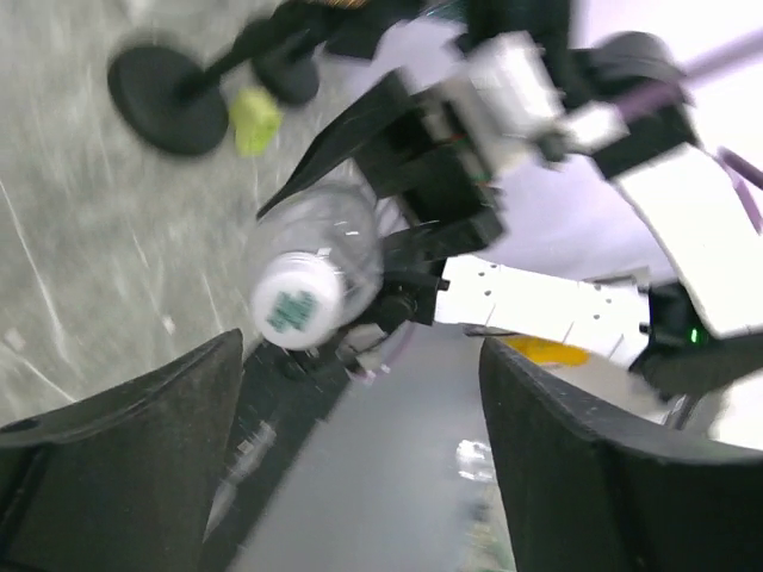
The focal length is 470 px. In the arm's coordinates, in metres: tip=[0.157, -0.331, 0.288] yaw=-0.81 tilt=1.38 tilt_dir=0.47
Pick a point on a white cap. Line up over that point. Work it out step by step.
White cap: at (298, 294)
Where the gripper would land: (299, 353)
Error right in the image ≈ -0.010 m
Error up in the image ≈ 0.017 m
Image right, in the arm's axes = (cos(yaw), sin(yaw)) = (cos(-0.81), sin(-0.81)) = (0.689, -0.724)
Image up, in the arm's axes = (-sin(yaw), cos(yaw)) = (0.724, 0.689)
Move = error right × image right + error up × image up = -0.010 × (0.689, -0.724) + 0.017 × (0.724, 0.689) = (0.005, 0.019) m
Goal = tip + move = (0.157, -0.331) + (0.005, 0.019) = (0.162, -0.312) m
Distance to move = √(0.005² + 0.019²) = 0.01965 m
Lined up before moving (within 0.02 m)? 0.01965 < 0.02, so yes
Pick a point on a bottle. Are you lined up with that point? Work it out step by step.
Bottle: at (314, 250)
Where the gripper would land: (299, 353)
Error right in the image ≈ 0.005 m
Error up in the image ≈ 0.041 m
Image right, in the arm's axes = (cos(yaw), sin(yaw)) = (cos(-0.81), sin(-0.81)) = (0.689, -0.724)
Image up, in the arm's axes = (-sin(yaw), cos(yaw)) = (0.724, 0.689)
Move = error right × image right + error up × image up = 0.005 × (0.689, -0.724) + 0.041 × (0.724, 0.689) = (0.033, 0.025) m
Goal = tip + move = (0.157, -0.331) + (0.033, 0.025) = (0.190, -0.306) m
Distance to move = √(0.033² + 0.025²) = 0.041 m
Lined up (within 0.02 m)? 0.041 ≥ 0.02, so no
